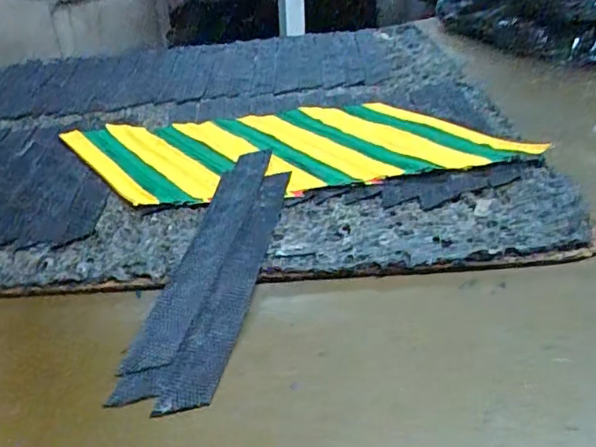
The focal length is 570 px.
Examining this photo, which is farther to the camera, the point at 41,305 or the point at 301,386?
the point at 41,305

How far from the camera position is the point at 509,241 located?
367 millimetres

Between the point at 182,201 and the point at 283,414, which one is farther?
the point at 182,201

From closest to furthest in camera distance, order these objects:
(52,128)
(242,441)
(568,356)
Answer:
(242,441), (568,356), (52,128)

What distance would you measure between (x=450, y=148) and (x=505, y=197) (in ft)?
0.225

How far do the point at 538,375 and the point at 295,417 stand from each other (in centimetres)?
12.0

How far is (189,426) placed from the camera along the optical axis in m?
0.264

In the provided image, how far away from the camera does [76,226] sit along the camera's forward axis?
0.399 m

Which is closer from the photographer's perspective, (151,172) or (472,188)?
(472,188)

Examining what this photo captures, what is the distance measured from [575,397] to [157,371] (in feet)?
0.662

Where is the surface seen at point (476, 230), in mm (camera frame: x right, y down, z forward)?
(115, 4, 378)

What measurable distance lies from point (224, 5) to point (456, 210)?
1.850 m

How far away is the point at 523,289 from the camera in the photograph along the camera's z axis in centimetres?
33.8

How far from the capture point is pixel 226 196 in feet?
1.353

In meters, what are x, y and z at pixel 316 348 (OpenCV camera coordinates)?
(0.009, 0.066, 0.302)

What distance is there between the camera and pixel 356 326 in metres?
0.314

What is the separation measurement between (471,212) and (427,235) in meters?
0.042

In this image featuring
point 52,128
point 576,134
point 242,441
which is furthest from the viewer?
point 576,134

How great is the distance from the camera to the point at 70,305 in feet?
1.114

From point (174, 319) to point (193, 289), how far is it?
24mm

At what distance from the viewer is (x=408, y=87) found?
61.1cm

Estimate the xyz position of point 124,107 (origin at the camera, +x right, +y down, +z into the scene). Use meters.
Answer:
(-0.187, -0.125, 0.607)

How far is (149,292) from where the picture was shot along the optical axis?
0.349 metres
